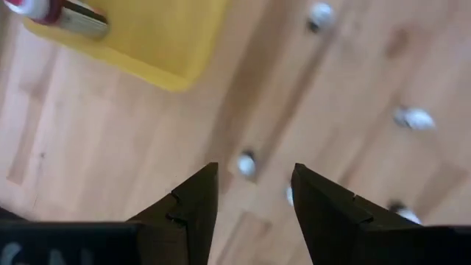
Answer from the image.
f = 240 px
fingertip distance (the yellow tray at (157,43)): 26 centimetres.
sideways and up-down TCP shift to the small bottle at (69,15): 19 centimetres to the left, 9 centimetres up.
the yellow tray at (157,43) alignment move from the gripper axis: 11 centimetres to the left, 6 centimetres up.
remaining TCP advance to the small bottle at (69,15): 18 centimetres.
